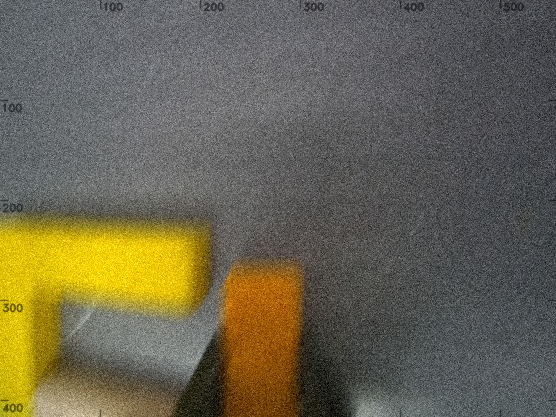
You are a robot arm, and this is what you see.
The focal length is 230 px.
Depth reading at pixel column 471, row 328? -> 87 mm.
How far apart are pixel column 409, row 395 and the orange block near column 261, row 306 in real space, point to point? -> 66 mm.
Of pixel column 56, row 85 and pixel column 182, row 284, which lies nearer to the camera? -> Pixel column 182, row 284.
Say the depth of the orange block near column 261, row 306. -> 80 mm.
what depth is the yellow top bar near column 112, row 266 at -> 98 mm.
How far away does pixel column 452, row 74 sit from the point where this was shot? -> 87 mm.
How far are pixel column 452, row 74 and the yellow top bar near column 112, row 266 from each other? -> 152 mm.
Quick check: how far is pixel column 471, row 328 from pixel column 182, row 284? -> 108 mm.
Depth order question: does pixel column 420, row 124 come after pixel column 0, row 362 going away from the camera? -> No.
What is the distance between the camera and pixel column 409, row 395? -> 91 mm.
